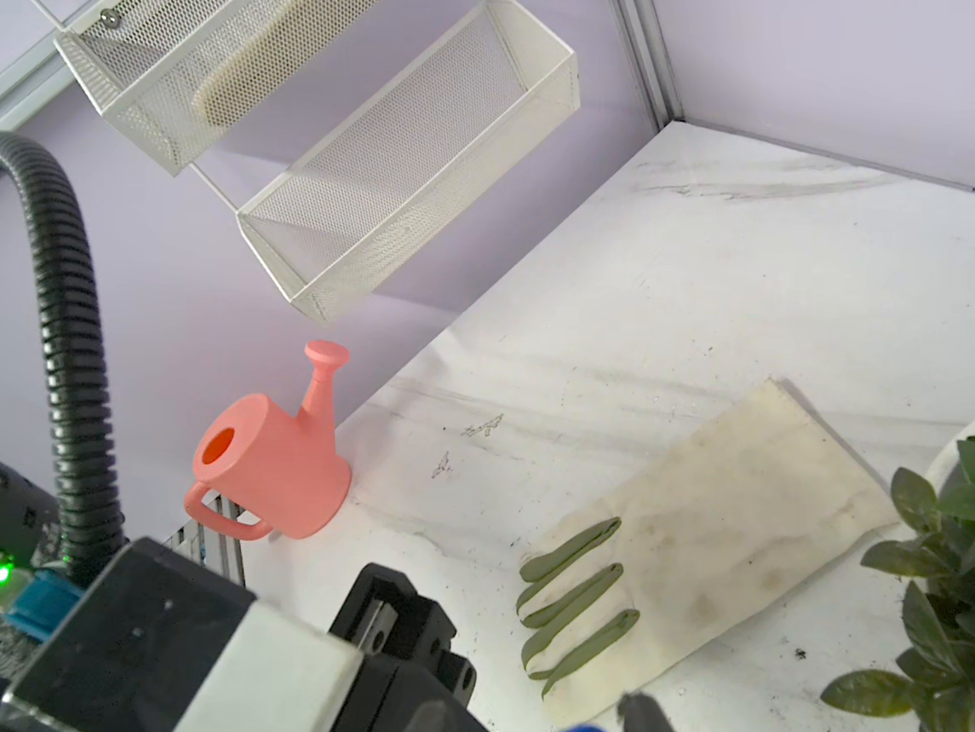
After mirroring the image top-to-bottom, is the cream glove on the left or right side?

Right.

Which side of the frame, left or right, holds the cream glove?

Right.

